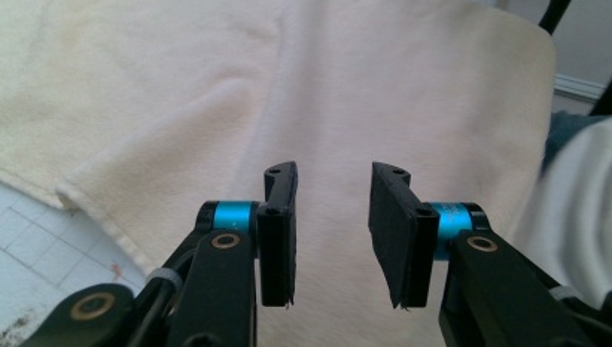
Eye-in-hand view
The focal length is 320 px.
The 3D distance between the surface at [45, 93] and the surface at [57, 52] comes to 59 millimetres.
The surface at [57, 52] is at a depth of 299 millimetres.
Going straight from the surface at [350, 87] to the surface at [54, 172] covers 220 millimetres.
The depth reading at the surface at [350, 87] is 252 millimetres.
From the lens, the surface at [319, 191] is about 200 millimetres away.
